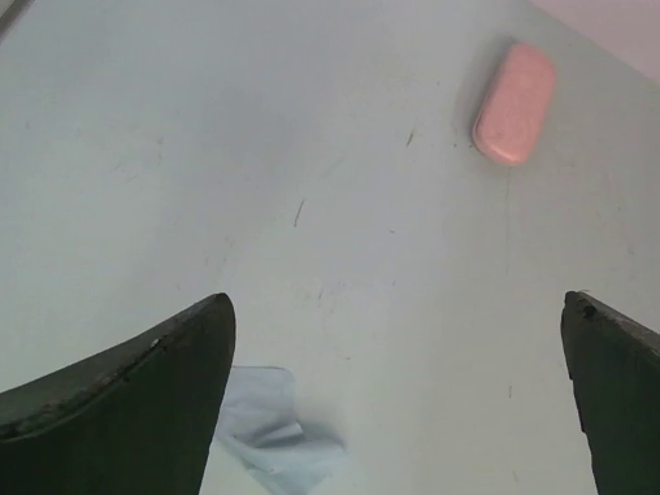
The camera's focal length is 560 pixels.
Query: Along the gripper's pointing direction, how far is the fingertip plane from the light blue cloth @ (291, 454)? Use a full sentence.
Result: Projected onto the approach axis, the distance from the fingertips to the light blue cloth comes to 0.052 meters.
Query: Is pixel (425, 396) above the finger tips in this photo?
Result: No.
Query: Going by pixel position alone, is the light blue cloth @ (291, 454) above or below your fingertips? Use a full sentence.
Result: In the image, the light blue cloth @ (291, 454) is below the fingertips.
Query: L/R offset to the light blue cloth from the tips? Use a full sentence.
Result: The side offset from the fingertips to the light blue cloth works out to 0.077 meters left.
